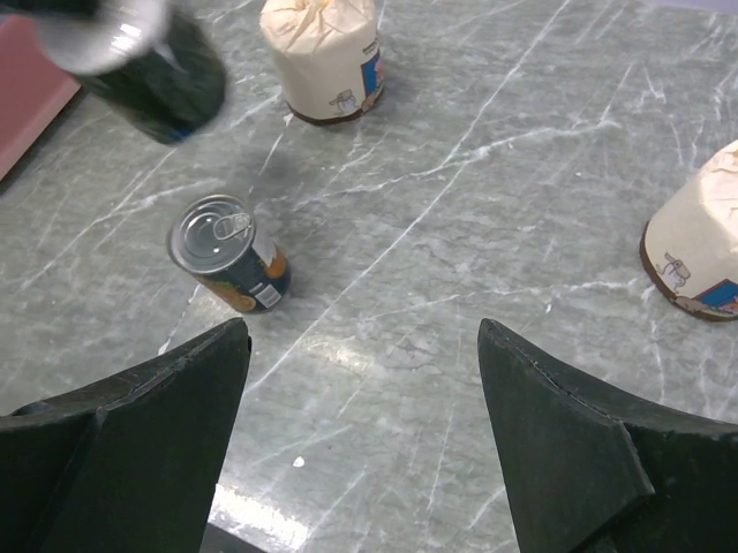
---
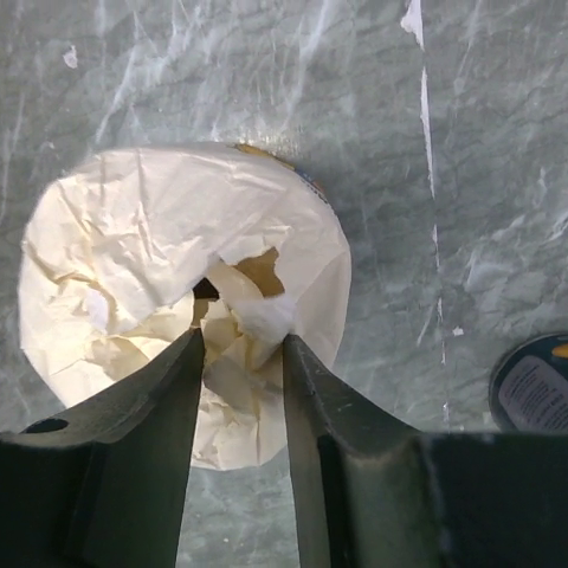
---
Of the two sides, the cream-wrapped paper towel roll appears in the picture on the left.
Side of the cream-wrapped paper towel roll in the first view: right.
